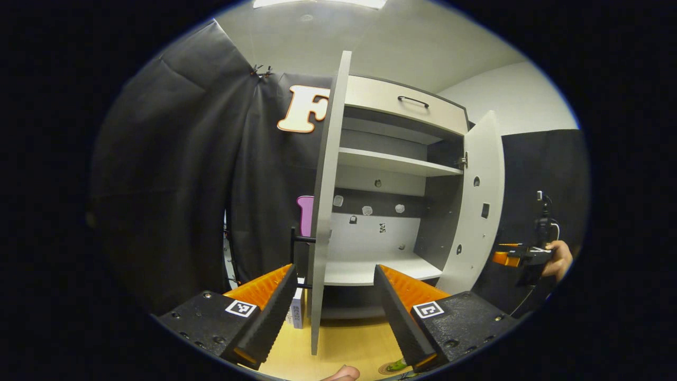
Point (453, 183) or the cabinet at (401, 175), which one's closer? point (453, 183)
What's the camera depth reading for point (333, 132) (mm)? about 178 mm
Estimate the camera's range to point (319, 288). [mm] about 177 mm
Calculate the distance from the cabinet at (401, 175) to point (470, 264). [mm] about 519 mm
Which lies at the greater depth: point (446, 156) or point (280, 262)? point (280, 262)
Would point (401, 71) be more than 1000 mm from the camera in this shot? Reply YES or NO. YES
